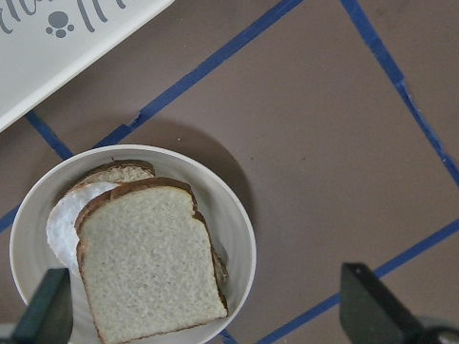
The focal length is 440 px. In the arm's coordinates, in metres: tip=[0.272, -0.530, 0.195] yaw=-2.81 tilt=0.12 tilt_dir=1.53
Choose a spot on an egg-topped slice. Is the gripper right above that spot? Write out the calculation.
Egg-topped slice: at (112, 171)
Where the gripper would land: (196, 137)
Error right in the image ≈ -0.066 m
Error up in the image ≈ -0.023 m
Image right, in the arm's axes = (cos(yaw), sin(yaw)) = (cos(-2.81), sin(-2.81)) = (-0.946, -0.326)
Image up, in the arm's axes = (-sin(yaw), cos(yaw)) = (0.326, -0.946)
Move = error right * image right + error up * image up = -0.066 * (-0.946, -0.326) + (-0.023) * (0.326, -0.946) = (0.055, 0.043) m
Goal = tip + move = (0.272, -0.530) + (0.055, 0.043) = (0.327, -0.487) m
Length of the move = sqrt(0.055^2 + 0.043^2) = 0.070 m
Lined up (within 0.02 m)? 0.070 >= 0.02, so no
